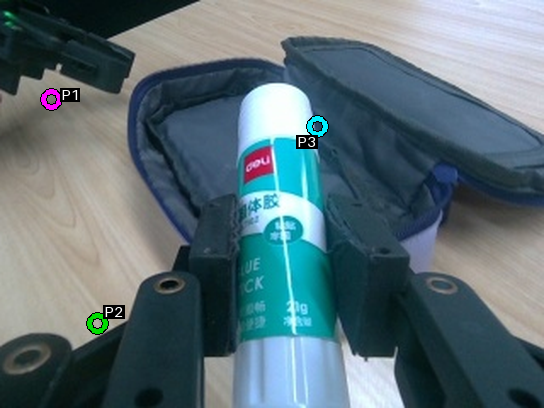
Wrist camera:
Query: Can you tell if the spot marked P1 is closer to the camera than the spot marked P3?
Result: no
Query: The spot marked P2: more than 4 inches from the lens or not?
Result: yes
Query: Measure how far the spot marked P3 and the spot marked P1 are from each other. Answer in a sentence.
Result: The distance separating the spot marked P3 and the spot marked P1 is roughly 10.5 inches.
